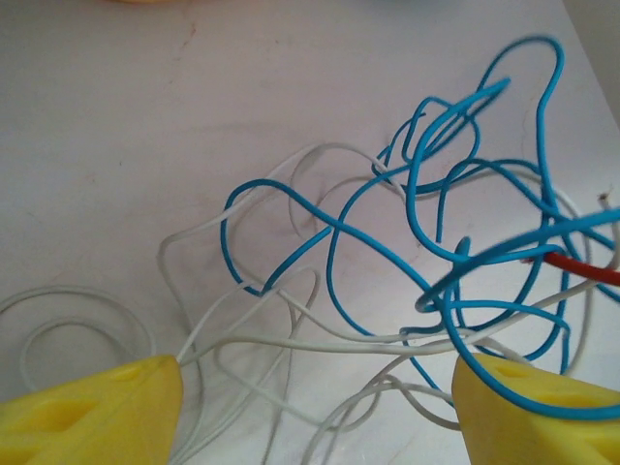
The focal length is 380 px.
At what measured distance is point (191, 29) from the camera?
162 mm

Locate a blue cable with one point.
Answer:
(523, 244)

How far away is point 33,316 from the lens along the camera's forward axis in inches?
4.20

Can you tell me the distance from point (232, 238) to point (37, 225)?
6.2 cm

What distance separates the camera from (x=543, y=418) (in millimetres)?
62

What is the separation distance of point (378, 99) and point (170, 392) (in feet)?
0.625

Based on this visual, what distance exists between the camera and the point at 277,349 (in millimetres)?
146

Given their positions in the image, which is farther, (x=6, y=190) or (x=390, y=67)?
(x=390, y=67)

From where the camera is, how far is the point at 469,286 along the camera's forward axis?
223mm

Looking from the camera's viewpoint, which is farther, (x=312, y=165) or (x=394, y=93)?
(x=394, y=93)

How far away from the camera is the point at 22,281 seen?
0.353ft

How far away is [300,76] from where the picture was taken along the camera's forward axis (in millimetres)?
192

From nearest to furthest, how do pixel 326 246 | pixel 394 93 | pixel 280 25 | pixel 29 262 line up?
pixel 29 262 < pixel 326 246 < pixel 280 25 < pixel 394 93

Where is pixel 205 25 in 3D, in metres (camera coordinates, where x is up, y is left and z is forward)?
(0.091, 0.046, 0.167)

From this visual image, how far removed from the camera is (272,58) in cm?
18.4

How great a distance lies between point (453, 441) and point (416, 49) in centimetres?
24.0

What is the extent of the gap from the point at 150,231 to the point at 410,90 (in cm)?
18.7

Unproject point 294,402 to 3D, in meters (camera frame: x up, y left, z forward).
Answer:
(-0.065, 0.006, 0.144)
